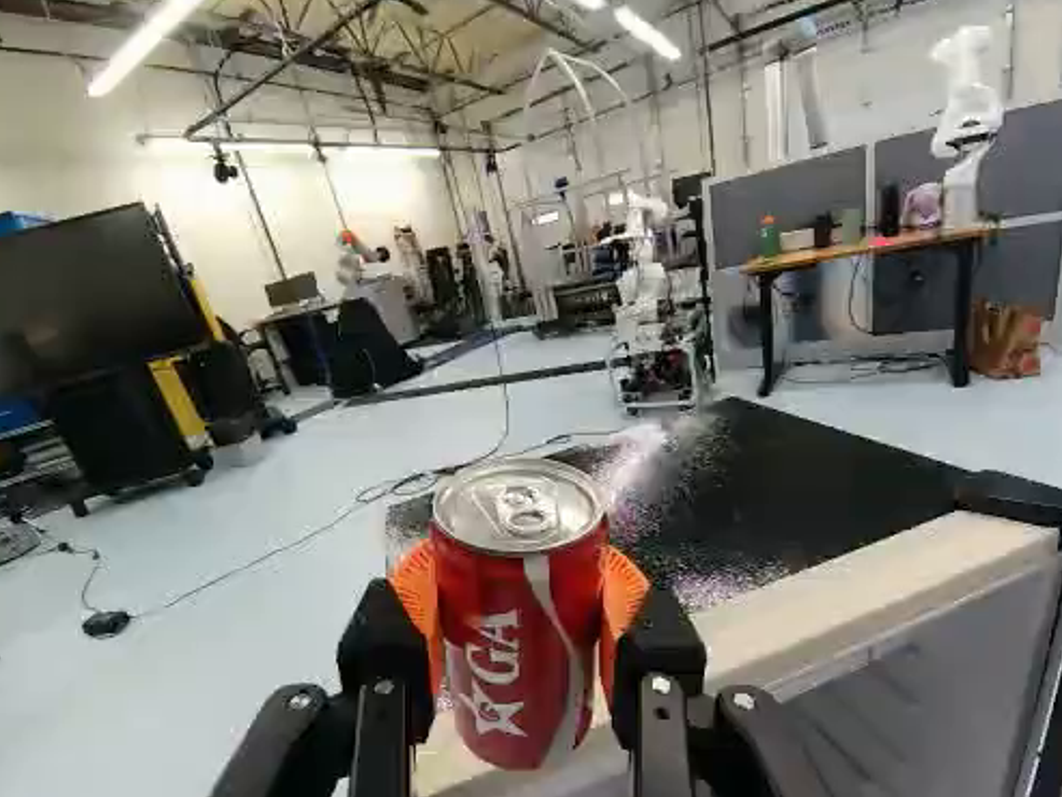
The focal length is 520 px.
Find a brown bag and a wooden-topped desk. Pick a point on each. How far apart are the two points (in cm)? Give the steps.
Brown bag: at (1004, 341), depth: about 237.4 cm
Wooden-topped desk: at (862, 253), depth: about 243.1 cm
Offset in the image plane: about 77.2 cm
Depth offset = 243.1 - 237.4 = 5.7 cm
Straight-line distance = sqrt(offset in the image plane^2 + depth offset^2) = sqrt(77.2^2 + 5.7^2) = 77.4 cm
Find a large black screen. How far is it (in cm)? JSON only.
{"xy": [50, 319], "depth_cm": 301.0}
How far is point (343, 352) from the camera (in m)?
5.482
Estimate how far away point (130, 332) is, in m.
3.093
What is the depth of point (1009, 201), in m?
2.505
